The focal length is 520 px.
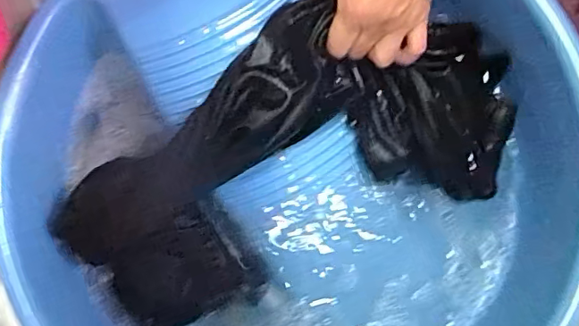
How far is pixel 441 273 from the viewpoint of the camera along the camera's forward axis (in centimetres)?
48.1

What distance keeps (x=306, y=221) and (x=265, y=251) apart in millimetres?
47

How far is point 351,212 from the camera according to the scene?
18.93 inches

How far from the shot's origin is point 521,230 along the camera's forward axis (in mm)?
480

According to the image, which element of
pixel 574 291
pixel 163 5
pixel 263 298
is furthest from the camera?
pixel 263 298

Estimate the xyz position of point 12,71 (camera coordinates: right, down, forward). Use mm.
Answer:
(-222, -74, 414)

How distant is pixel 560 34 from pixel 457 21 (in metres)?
0.109

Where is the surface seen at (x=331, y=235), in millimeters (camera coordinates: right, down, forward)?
(39, 68, 485)

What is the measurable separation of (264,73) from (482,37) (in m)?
0.218

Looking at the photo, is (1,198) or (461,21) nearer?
(1,198)

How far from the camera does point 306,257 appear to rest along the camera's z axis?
48.5cm

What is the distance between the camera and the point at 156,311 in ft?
1.515

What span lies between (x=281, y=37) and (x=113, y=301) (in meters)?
0.271

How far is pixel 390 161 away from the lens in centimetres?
46.0

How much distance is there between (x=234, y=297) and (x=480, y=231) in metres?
0.237

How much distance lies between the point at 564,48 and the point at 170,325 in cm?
40.6

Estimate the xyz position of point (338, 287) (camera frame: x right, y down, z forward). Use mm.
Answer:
(45, 114, 477)

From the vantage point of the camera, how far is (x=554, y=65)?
0.425 meters

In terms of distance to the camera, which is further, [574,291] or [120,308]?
[120,308]

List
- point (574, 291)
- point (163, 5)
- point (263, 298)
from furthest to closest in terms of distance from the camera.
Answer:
point (263, 298)
point (163, 5)
point (574, 291)

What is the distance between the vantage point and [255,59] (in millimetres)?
430

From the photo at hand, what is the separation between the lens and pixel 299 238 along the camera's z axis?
48.7cm
